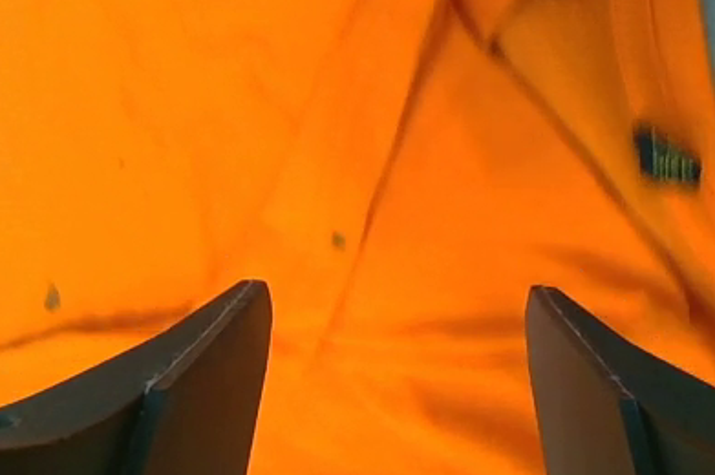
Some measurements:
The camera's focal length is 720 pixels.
- Say the depth of the orange cloth @ (333,39).
- 234 millimeters
- which way to nudge the arm for the orange cloth @ (333,39), left or right
- Left
